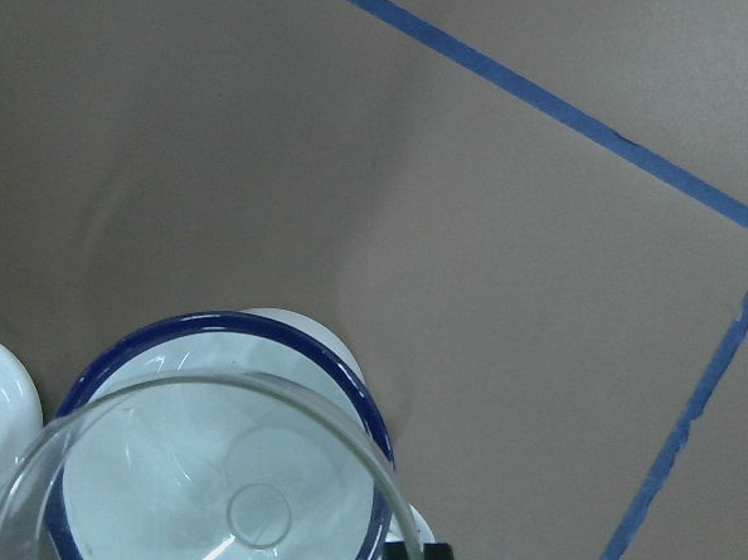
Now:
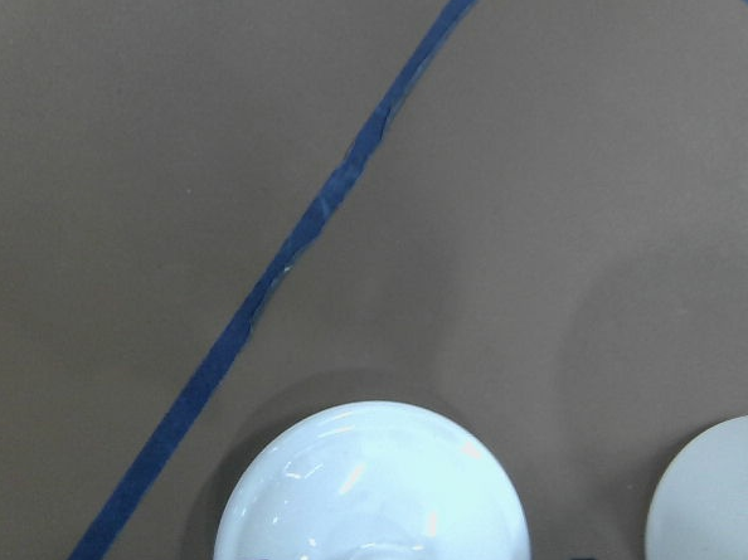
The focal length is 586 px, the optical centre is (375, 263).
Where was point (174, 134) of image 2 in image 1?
out of view
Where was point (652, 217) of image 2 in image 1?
[157, 151]
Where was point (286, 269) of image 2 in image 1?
out of view
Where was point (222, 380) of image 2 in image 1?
out of view
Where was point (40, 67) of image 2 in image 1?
out of view
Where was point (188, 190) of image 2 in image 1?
out of view
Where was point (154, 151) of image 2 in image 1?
out of view
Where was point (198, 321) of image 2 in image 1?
out of view
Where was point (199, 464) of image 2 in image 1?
out of view
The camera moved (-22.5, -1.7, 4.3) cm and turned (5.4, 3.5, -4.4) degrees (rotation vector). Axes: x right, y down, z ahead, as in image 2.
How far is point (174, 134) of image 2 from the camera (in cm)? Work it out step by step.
In image 1: out of view, so can't triangulate
Depth: about 21.4 cm
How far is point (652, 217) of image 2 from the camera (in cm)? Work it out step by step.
In image 1: (157, 151)
Lens distortion: small
Corrected for the turn = (157, 151) rotated by (-5.4, -3.5, 4.4) degrees = (126, 188)
Disparity in x = 126 - 652 = -526 px
Pixels from centre = 126 - 375 = -249 px
Depth = (focal length * move right - pixels from centre * move ahead) / disparity = (586 * (-22.5) - (-249) * 4.3) / (-526) = (-13185 - (-1070.7)) / (-526) = -12114.3 / (-526) = 23.0 cm
